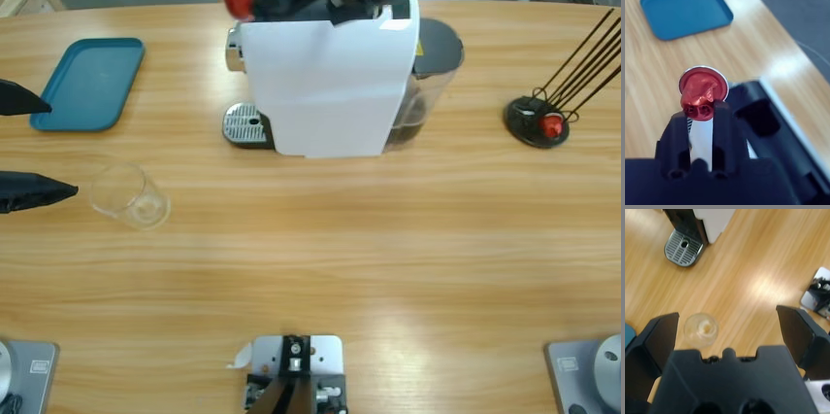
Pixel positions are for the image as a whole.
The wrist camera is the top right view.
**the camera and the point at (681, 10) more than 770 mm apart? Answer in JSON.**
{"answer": false}

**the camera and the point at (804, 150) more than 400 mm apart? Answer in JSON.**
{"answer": false}

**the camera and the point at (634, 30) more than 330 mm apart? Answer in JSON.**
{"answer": true}

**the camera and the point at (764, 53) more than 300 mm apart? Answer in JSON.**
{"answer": true}

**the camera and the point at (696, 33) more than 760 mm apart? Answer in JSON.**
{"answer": false}

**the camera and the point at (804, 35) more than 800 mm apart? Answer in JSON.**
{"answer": true}

